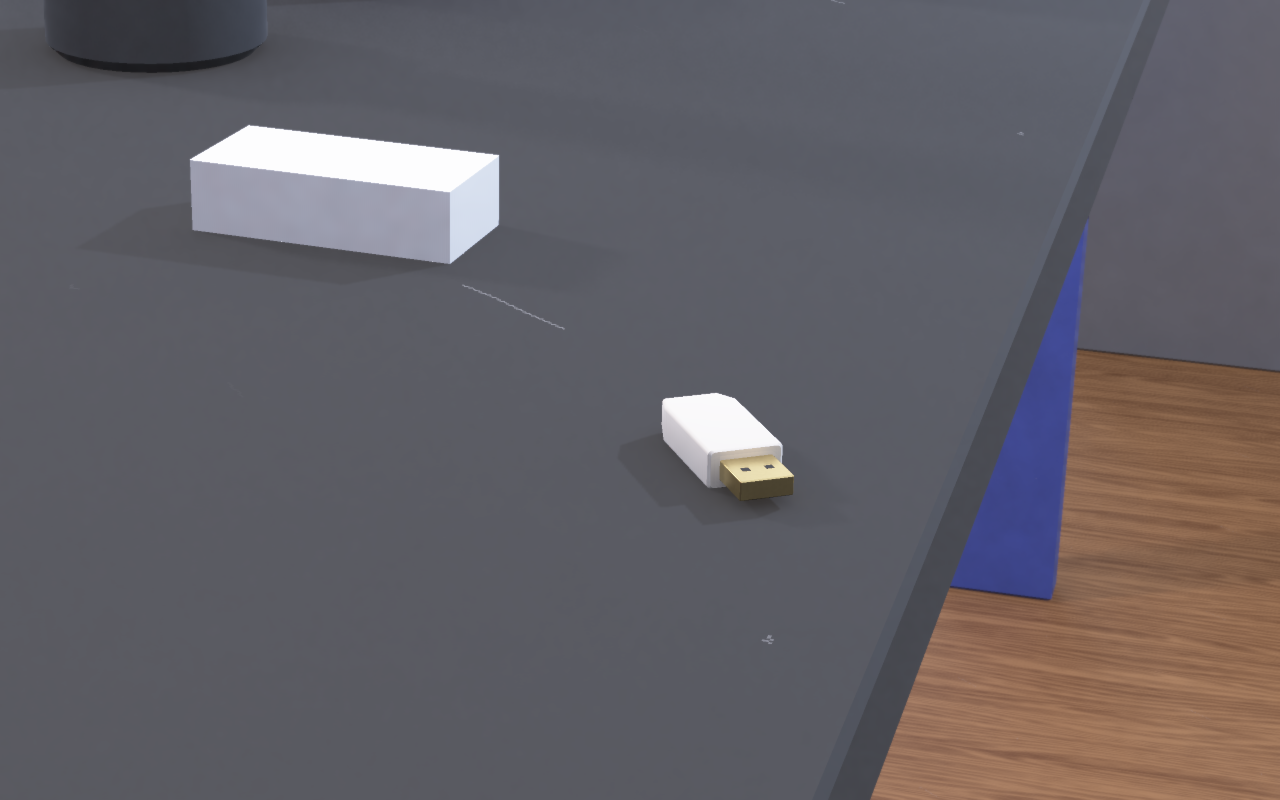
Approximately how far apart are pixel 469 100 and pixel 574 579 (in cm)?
34.7

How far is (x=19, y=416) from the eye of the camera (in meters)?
0.601

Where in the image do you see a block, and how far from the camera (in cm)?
(346, 193), 70.6 cm

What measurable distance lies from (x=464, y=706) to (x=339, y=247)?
0.254m

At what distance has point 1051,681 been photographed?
248.9cm

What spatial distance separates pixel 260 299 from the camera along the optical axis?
675 mm

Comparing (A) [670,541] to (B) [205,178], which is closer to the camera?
(A) [670,541]

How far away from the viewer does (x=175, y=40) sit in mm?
866

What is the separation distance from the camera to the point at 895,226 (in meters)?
0.743

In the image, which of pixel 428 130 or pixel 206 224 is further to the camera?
pixel 428 130

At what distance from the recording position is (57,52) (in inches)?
34.82

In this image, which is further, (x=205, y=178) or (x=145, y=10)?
(x=145, y=10)

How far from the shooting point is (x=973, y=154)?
2.654 feet

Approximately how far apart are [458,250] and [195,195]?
0.073 m

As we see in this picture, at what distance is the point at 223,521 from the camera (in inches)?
21.71

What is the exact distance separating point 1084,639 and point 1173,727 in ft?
0.585

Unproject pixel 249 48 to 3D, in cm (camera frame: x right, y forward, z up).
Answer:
(-12.7, 88.6, 11.4)

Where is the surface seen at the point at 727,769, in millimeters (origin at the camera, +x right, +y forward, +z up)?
(15, 462, -63)
